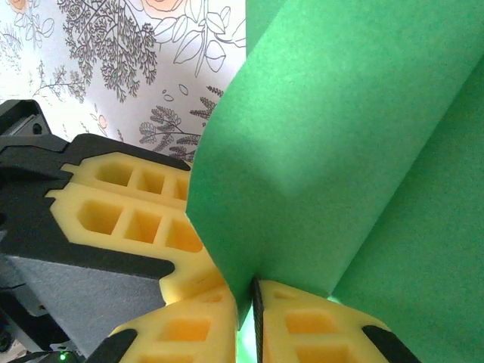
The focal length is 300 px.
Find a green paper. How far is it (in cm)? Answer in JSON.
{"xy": [318, 128], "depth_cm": 6.3}
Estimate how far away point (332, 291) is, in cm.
7.9
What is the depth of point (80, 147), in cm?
9.5
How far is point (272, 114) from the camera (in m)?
0.06
